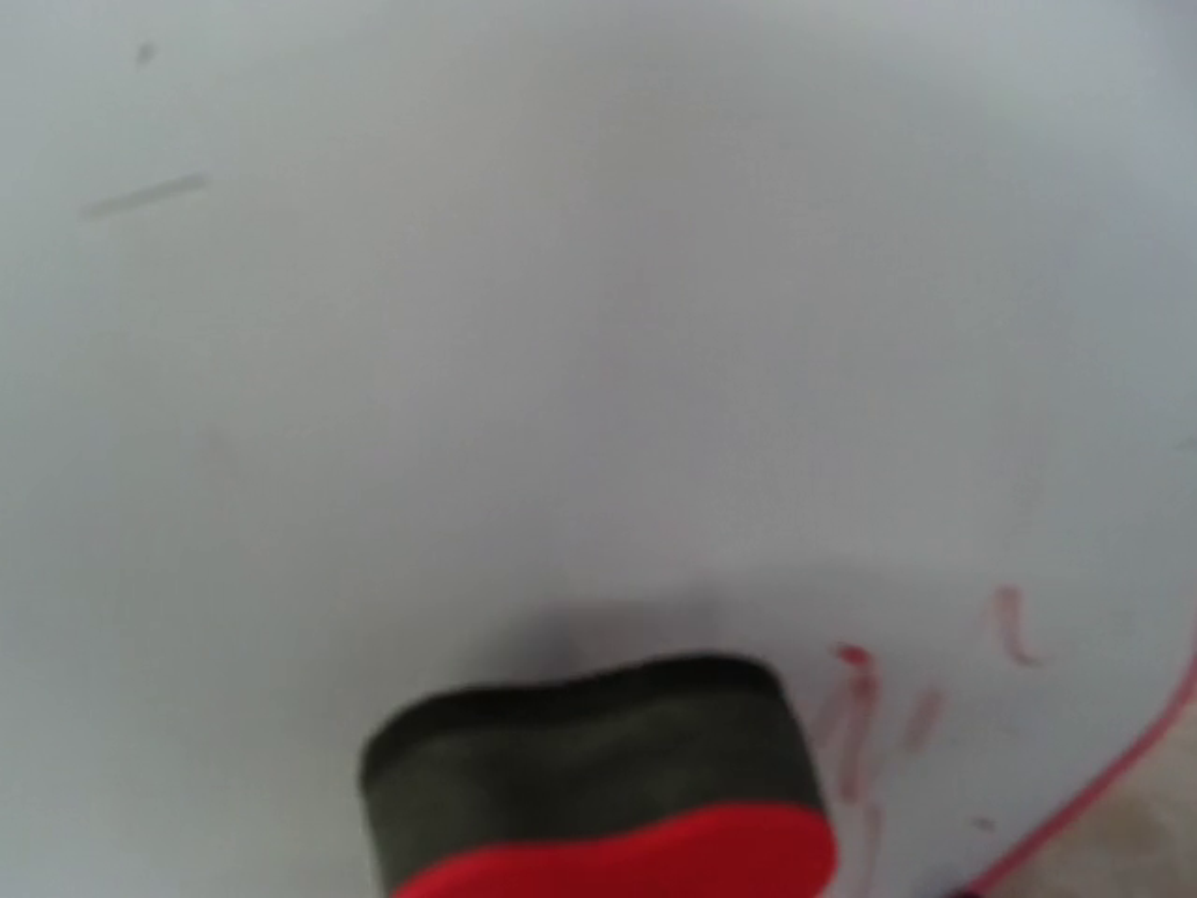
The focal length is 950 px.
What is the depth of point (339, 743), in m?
0.083
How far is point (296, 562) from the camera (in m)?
0.073
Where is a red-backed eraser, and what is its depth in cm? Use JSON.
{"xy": [599, 769], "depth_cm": 7.4}
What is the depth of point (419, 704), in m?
0.083
